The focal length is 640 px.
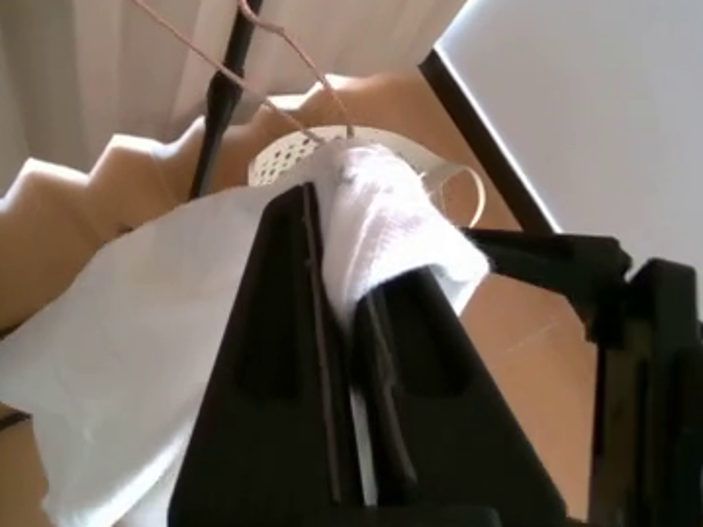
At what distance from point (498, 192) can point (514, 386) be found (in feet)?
1.688

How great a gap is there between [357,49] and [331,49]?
89 millimetres

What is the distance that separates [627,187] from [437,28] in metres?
0.608

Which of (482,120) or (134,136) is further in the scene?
(482,120)

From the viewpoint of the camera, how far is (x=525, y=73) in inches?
60.92

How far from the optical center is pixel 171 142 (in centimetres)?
141.4

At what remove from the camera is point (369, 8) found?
1.379 m

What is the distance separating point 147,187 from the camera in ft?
4.629

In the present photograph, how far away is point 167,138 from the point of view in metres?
1.389

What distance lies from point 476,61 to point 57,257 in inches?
43.91

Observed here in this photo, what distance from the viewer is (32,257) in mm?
1261

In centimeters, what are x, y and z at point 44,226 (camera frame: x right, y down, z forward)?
(-65.2, -7.8, 129.3)

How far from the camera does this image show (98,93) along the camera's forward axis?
115.5 centimetres

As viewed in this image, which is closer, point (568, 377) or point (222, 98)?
point (222, 98)

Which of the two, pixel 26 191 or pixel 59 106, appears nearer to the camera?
pixel 59 106

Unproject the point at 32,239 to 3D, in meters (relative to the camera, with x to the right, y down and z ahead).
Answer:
(-0.668, -0.049, 1.273)

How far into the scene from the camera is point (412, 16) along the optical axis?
1.522 m

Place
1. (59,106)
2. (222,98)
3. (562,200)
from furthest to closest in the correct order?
(562,200) → (59,106) → (222,98)

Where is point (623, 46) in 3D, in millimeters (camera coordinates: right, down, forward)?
(536, -435, 1326)

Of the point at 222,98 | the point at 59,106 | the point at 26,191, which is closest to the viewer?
the point at 222,98

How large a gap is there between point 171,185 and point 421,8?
71.7cm

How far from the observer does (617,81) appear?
4.491 ft

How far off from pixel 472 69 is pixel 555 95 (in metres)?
0.254
